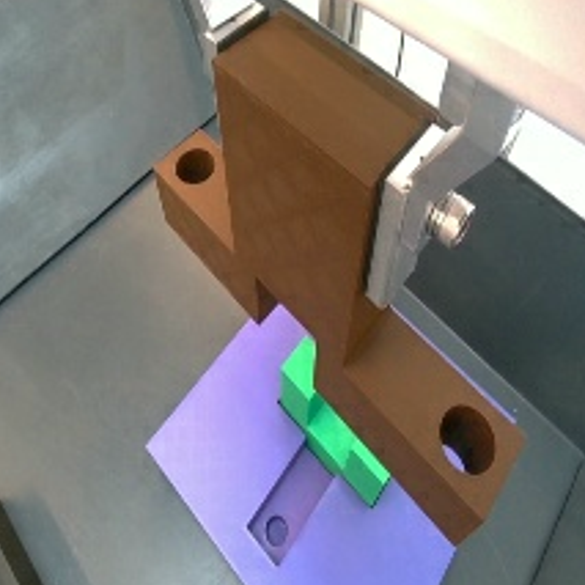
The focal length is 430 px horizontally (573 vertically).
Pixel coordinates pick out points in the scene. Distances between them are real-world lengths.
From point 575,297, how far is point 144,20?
0.528m

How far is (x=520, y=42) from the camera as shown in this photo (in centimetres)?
6.6

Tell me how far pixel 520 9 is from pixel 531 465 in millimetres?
435

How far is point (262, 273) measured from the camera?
0.170 m

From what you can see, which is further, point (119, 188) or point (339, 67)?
point (119, 188)

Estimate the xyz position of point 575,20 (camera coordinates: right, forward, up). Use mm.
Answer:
(40, 60, 29)

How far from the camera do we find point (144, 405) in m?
0.430

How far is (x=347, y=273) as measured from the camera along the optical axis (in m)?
0.126

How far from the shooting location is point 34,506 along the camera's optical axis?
15.28 inches

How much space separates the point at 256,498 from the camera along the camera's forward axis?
1.133 ft

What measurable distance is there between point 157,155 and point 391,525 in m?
0.429

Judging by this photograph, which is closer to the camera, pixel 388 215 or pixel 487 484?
pixel 388 215

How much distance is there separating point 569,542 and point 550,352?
0.409ft

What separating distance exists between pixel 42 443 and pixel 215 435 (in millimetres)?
184

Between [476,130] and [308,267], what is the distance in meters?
0.063

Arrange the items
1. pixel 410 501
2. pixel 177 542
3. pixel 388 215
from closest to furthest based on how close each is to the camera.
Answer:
pixel 388 215
pixel 410 501
pixel 177 542

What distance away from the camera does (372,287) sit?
0.128m

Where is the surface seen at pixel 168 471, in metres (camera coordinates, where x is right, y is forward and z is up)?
(-0.102, 0.352, -0.111)

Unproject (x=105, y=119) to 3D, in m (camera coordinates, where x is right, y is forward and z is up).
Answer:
(-0.227, 0.516, 0.158)

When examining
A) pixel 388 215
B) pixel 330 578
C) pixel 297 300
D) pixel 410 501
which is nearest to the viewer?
pixel 388 215

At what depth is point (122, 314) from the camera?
47.1 centimetres

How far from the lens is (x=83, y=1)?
496 mm

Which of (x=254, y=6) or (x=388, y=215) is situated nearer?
(x=388, y=215)
